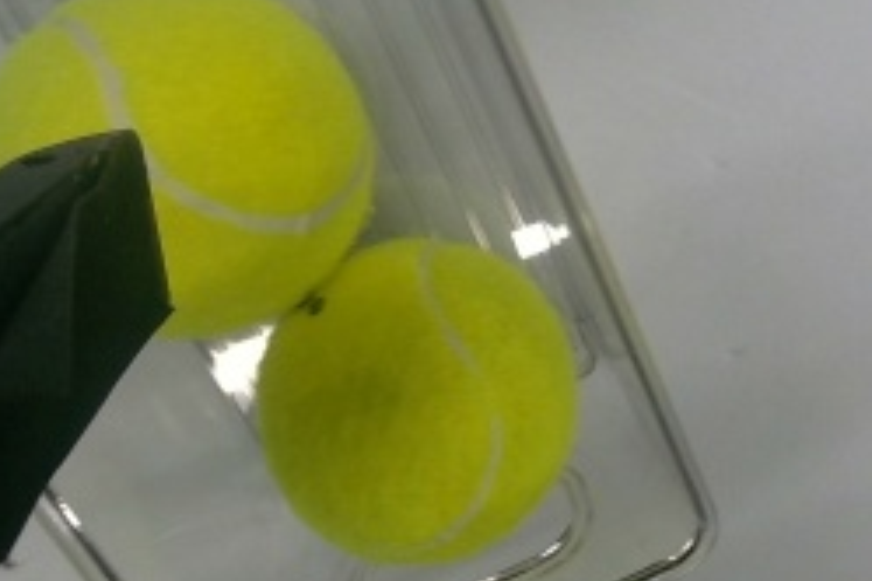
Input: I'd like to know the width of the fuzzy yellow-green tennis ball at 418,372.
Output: around 63 mm
